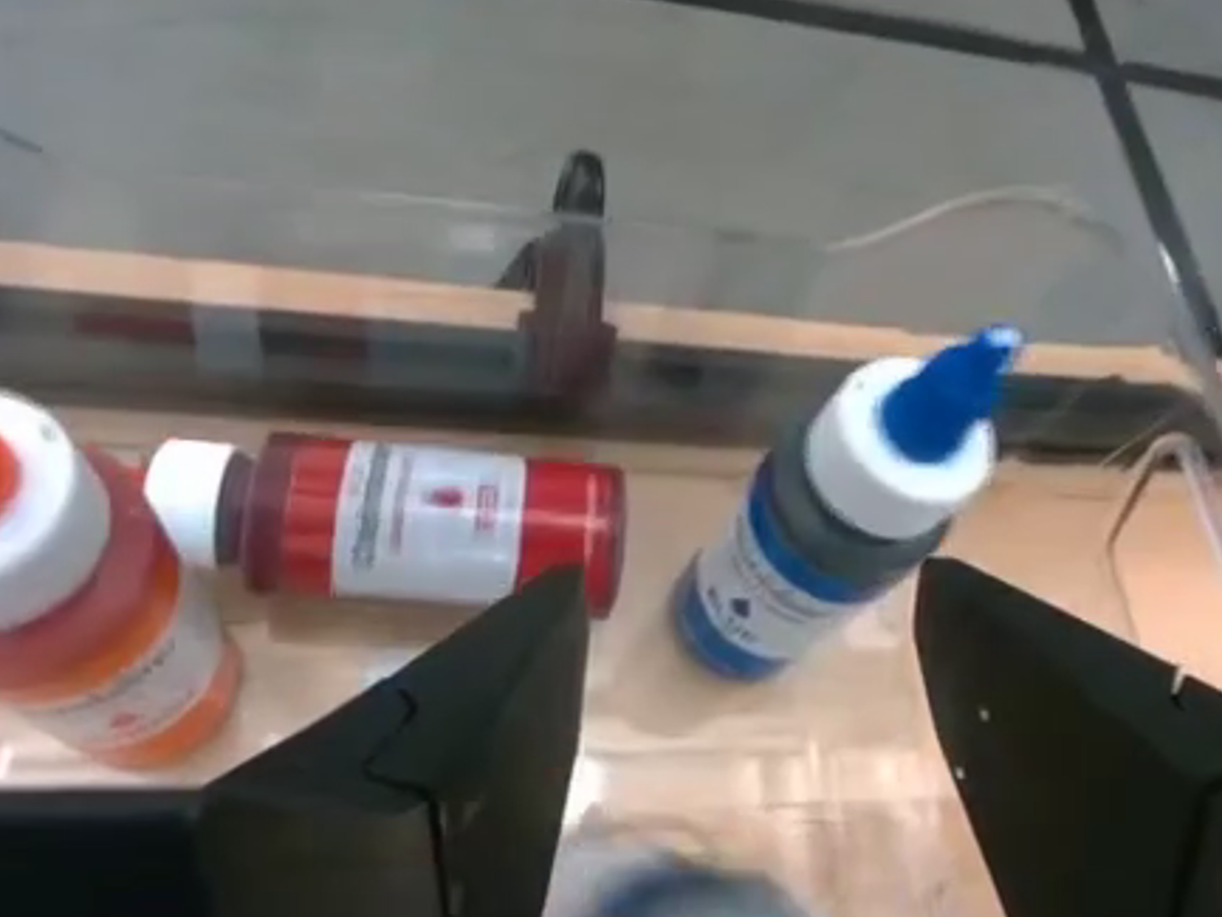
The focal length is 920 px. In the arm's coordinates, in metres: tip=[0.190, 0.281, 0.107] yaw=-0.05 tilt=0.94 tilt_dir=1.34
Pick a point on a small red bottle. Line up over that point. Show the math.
Small red bottle: at (345, 517)
Spot straight below the gripper: (601, 792)
Gap right in the picture ≈ -0.061 m
Gap up in the picture ≈ 0.045 m
Picture right, in the arm's axes = (cos(yaw), sin(yaw)) = (cos(-0.05), sin(-0.05)) = (0.999, -0.050)
Picture up, in the arm's axes = (-sin(yaw), cos(yaw)) = (0.050, 0.999)
Move = gap right × picture right + gap up × picture up = -0.061 × (0.999, -0.050) + 0.045 × (0.050, 0.999) = (-0.059, 0.048) m
New position = tip + move = (0.190, 0.281) + (-0.059, 0.048) = (0.131, 0.329) m
Length of the move = √((-0.059)² + 0.048²) = 0.076 m
Lined up before the move (within 0.02 m)? 0.076 ≥ 0.02, so no
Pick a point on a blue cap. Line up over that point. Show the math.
Blue cap: at (941, 402)
Spot straight below the gripper: (601, 792)
Gap right in the picture ≈ 0.032 m
Gap up in the picture ≈ 0.038 m
Picture right, in the arm's axes = (cos(yaw), sin(yaw)) = (cos(-0.05), sin(-0.05)) = (0.999, -0.050)
Picture up, in the arm's axes = (-sin(yaw), cos(yaw)) = (0.050, 0.999)
Move = gap right × picture right + gap up × picture up = 0.032 × (0.999, -0.050) + 0.038 × (0.050, 0.999) = (0.034, 0.036) m
New position = tip + move = (0.190, 0.281) + (0.034, 0.036) = (0.224, 0.317) m
Length of the move = √(0.034² + 0.036²) = 0.050 m
Lined up before the move (within 0.02 m)? 0.050 ≥ 0.02, so no
